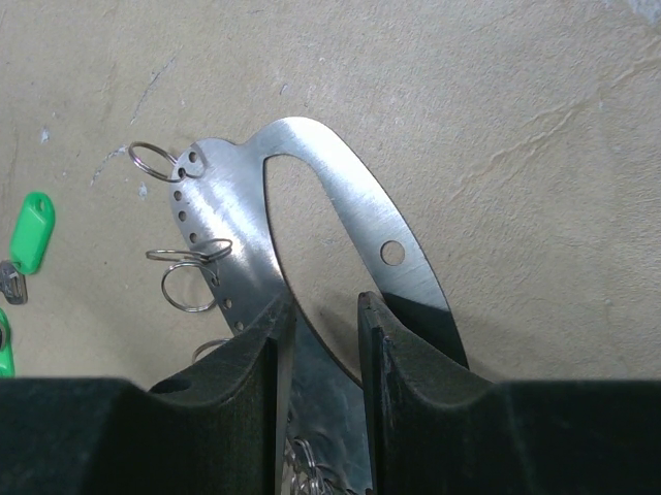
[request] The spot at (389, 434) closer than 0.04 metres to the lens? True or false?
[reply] False
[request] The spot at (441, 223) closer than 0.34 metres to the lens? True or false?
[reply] True
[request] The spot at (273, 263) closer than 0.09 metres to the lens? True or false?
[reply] False
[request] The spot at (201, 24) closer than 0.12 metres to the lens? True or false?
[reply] False
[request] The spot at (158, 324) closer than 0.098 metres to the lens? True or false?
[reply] False
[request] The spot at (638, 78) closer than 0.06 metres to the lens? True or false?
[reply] False
